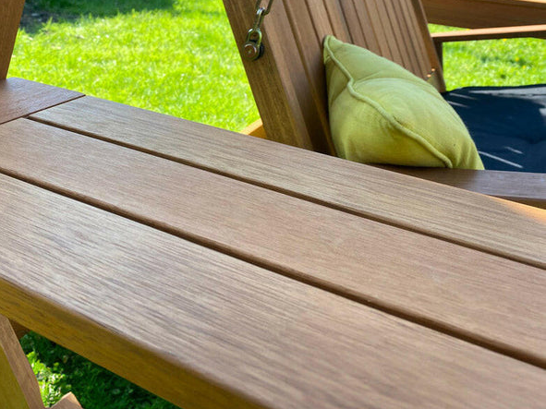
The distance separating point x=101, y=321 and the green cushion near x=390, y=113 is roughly 56.5cm.
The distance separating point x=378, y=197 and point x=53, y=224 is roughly 39.1cm.
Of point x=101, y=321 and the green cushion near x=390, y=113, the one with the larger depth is the green cushion near x=390, y=113.
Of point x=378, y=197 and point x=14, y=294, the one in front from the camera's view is point x=14, y=294.
